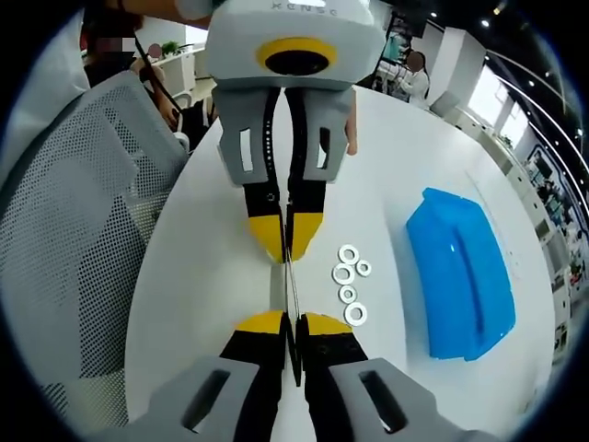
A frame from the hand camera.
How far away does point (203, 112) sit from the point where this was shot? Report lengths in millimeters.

585 mm

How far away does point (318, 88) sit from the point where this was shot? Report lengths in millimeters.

89 mm

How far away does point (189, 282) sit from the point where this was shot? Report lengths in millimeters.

133 mm

